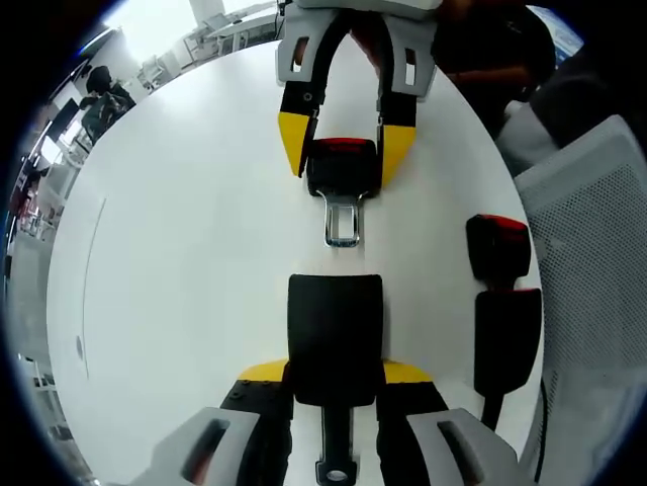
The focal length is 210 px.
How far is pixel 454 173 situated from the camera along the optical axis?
0.157 m

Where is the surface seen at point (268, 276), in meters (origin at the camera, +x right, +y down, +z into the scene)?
(-0.043, 0.013, 0.139)

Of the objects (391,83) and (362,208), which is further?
(362,208)

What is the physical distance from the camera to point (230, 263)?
0.468ft

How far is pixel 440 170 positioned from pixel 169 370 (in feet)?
0.942

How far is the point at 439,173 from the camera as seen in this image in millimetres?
157

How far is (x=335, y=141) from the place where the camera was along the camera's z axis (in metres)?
0.140

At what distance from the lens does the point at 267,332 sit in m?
0.129

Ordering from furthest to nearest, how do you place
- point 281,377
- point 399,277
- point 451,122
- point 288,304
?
point 451,122 > point 399,277 > point 288,304 > point 281,377

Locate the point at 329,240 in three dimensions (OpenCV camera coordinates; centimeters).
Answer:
(-0.2, -1.1, 14.0)

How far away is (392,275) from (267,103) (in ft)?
0.742

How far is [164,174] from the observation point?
0.174 meters

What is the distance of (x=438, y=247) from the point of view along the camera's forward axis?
140 millimetres

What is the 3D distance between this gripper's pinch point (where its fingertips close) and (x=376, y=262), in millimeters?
65

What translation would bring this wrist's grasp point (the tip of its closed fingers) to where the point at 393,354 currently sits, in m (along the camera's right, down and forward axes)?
(0.035, 0.004, 0.007)

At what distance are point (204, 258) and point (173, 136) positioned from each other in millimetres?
205

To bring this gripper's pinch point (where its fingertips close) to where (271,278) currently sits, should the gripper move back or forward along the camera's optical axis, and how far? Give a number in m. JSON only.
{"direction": "forward", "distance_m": 0.023}

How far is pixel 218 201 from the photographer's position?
157mm

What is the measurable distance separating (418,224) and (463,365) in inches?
4.27

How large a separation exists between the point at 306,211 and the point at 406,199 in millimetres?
75

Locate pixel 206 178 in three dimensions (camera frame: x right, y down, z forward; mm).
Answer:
(-117, -73, 165)

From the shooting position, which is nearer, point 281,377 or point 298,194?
point 281,377

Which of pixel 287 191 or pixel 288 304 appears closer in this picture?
pixel 288 304

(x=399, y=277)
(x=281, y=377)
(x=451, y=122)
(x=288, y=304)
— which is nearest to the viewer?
(x=281, y=377)

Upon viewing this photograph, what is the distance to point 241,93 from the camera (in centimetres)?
20.5

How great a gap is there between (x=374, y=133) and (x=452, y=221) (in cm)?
10.4

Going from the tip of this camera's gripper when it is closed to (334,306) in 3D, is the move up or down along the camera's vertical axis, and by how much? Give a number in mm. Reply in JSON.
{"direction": "up", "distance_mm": 35}
